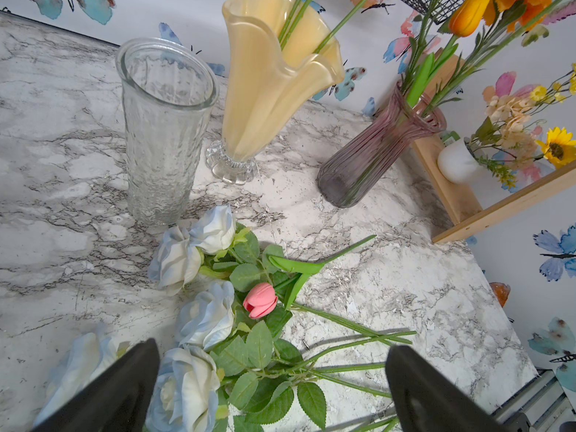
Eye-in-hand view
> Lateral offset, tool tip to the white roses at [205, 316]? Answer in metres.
0.065 to the left
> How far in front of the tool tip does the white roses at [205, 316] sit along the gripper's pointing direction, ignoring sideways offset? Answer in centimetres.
11.4
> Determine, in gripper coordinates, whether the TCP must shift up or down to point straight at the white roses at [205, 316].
down
